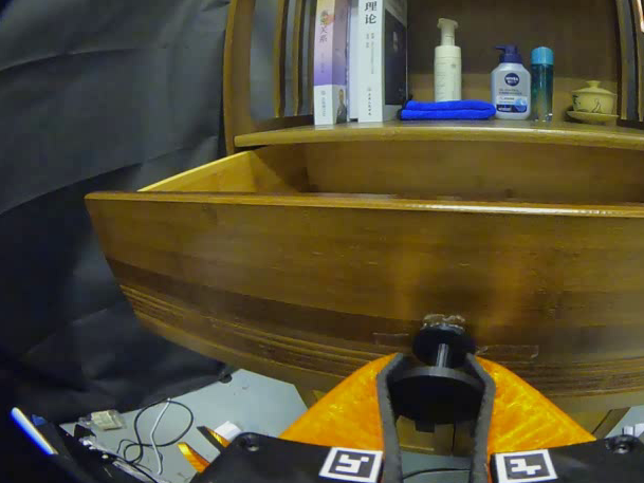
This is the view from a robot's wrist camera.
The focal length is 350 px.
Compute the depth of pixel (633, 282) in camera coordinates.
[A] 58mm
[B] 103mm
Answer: B
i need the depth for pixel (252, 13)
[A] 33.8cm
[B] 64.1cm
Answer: A
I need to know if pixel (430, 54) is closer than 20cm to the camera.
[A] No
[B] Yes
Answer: A
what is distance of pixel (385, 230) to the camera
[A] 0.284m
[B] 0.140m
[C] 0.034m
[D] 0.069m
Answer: B
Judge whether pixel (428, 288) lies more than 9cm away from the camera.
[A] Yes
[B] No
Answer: A
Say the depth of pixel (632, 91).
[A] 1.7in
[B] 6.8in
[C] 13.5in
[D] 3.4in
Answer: C
